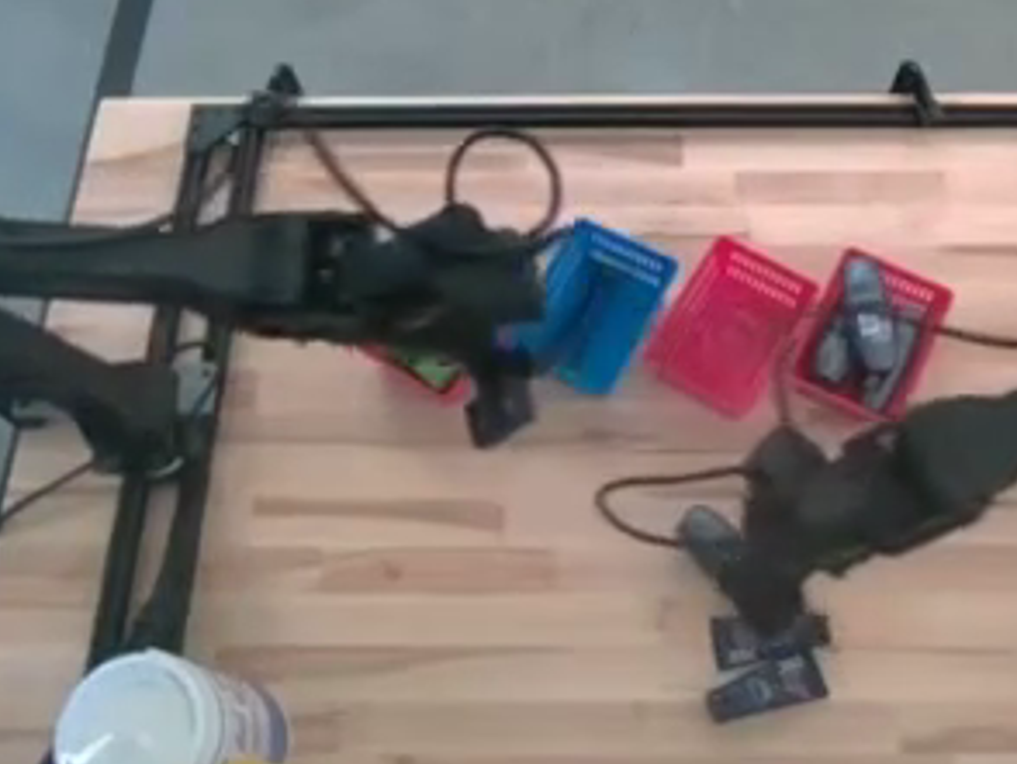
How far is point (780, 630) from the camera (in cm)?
79.9
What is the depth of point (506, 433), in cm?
78.4
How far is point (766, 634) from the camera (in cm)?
80.3
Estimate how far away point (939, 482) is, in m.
0.691
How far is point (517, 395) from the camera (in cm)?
77.4
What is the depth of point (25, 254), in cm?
66.3
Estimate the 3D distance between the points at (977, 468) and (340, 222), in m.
0.433
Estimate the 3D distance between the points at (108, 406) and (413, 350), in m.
0.288
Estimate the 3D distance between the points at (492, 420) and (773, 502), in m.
0.203
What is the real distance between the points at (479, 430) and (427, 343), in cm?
7.2
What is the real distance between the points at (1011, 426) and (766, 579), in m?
0.225
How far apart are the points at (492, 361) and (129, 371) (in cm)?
32.8
